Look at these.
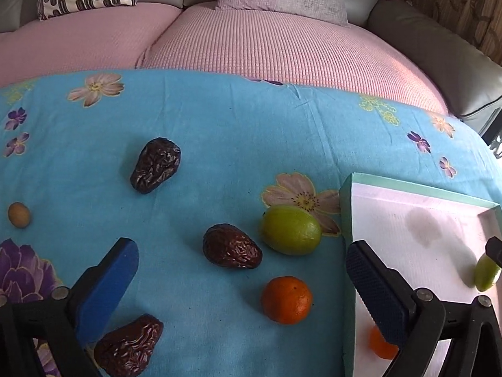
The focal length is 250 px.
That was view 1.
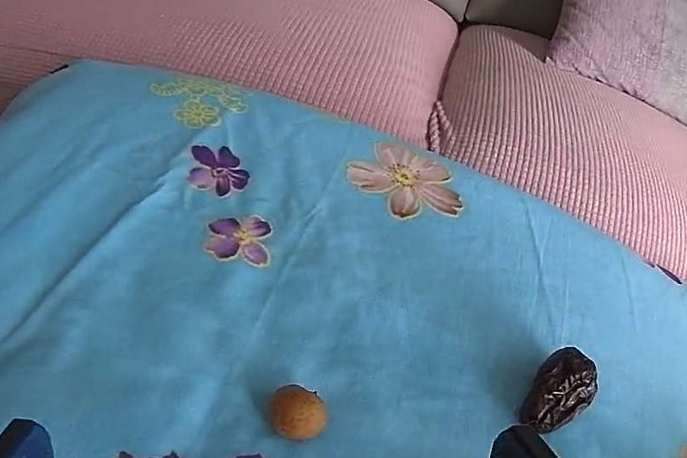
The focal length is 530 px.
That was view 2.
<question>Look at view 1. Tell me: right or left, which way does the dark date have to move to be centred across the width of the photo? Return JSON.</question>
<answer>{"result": "right"}</answer>
